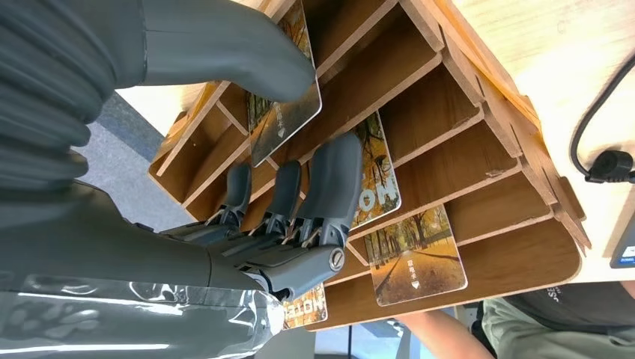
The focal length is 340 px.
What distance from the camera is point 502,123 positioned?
129mm

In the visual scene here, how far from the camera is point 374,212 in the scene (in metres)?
0.15

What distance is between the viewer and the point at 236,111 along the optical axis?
0.18m

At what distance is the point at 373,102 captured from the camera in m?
0.14

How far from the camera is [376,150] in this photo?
158 millimetres

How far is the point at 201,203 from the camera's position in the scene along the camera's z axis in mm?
245

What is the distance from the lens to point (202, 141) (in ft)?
0.86

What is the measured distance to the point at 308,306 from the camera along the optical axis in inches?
9.04

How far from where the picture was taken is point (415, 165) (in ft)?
0.57

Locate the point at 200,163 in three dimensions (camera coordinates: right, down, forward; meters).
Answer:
(-0.090, -0.012, 0.256)
